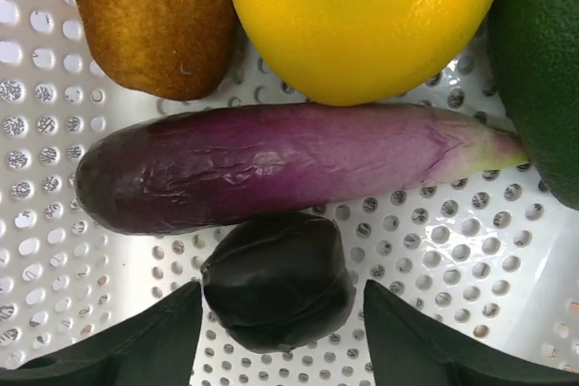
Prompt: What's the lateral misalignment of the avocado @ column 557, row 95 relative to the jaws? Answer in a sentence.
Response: To be in line with the avocado @ column 557, row 95, the fingertips should slide 7.2 cm to the right.

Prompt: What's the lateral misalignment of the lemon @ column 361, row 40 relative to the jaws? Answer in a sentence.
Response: To be in line with the lemon @ column 361, row 40, the fingertips should slide 2.0 cm to the right.

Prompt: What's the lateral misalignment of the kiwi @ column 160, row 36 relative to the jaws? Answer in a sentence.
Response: To be in line with the kiwi @ column 160, row 36, the fingertips should slide 3.6 cm to the left.

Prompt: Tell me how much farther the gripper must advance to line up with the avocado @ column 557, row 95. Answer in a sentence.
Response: To be level with the avocado @ column 557, row 95, the gripper must still advance 1.3 cm.

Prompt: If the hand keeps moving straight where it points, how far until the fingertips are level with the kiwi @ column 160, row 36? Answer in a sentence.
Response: Depth-wise, along the approach, the kiwi @ column 160, row 36 lies in front of the fingers by 4.1 cm.

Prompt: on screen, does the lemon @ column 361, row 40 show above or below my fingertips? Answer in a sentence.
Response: The lemon @ column 361, row 40 appears above the fingertips in the frame.

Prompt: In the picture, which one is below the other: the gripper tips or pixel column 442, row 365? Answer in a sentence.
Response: Pixel column 442, row 365 appears below the gripper tips in the picture.

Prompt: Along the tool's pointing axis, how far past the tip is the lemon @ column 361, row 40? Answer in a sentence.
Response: Only counting the approach direction, the lemon @ column 361, row 40 is forward of the fingertip plane by 1.9 cm.

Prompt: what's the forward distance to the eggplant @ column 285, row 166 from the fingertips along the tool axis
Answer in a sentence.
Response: Along the gripper's pointing direction, the eggplant @ column 285, row 166 lies ahead of the fingertips by 2.0 cm.

